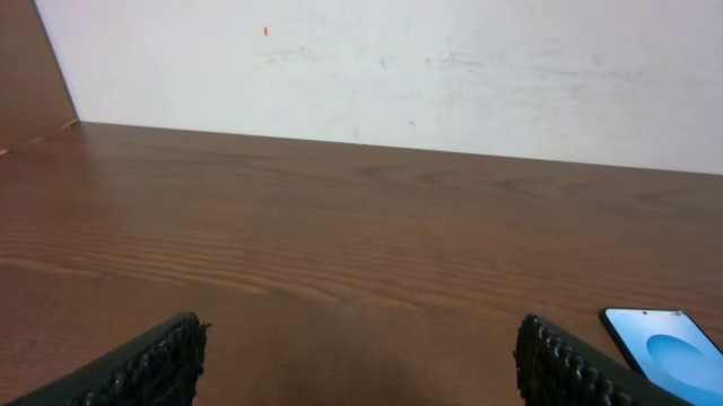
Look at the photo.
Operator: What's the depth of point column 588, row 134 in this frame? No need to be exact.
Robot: Around 23 in
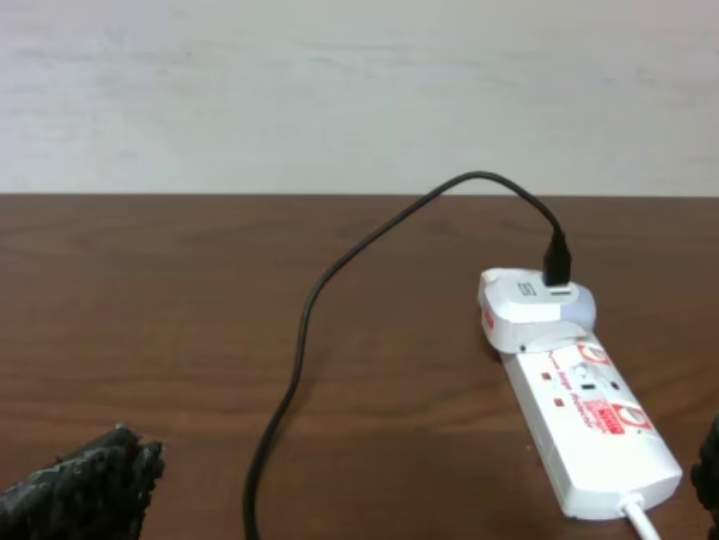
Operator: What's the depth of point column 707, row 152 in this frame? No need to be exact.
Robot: Around 24 in
